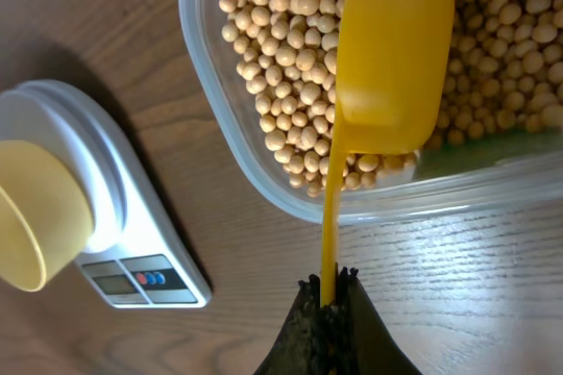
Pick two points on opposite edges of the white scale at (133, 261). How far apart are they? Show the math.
Actual size ≈ 21.3 cm
Opposite edges: (21, 85), (174, 306)
Size in pixels = sqrt((174 - 21)^2 + (306 - 85)^2) = 269 px
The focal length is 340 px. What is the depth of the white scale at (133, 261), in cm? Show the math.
Distance = focal length * actual size / size in pixels = 340 * 21.3 / 269 = 26.9 cm
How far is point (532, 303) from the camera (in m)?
0.18
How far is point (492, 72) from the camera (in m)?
0.12
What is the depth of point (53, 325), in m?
0.50
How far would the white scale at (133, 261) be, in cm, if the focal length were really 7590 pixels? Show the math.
Distance = focal length * actual size / size in pixels = 7590 * 21.3 / 269 = 601.0 cm
